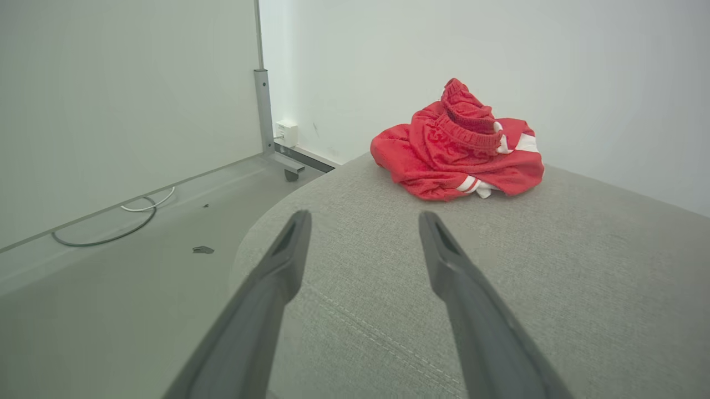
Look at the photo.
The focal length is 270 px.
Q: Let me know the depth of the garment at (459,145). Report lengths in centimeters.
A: 33.7 cm.
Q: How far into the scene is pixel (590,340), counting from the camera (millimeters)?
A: 211 mm.
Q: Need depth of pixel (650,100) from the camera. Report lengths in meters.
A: 0.512 m.
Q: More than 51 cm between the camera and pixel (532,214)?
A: No.
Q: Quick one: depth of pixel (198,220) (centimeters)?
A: 86.6 cm.
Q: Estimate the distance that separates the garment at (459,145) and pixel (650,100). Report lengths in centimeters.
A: 52.0 cm.
